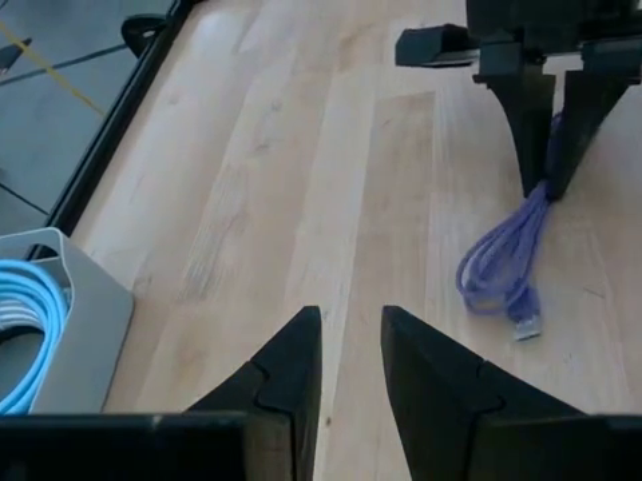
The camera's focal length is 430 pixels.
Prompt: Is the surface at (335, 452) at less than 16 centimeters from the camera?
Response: No

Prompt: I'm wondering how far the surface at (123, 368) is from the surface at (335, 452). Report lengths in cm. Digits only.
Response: 17.2

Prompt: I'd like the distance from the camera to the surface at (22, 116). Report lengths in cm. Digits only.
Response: 296.0

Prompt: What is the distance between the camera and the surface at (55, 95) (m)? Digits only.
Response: 2.963

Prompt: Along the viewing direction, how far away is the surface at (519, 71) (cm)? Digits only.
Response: 23.6

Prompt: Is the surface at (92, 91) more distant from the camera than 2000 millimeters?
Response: Yes

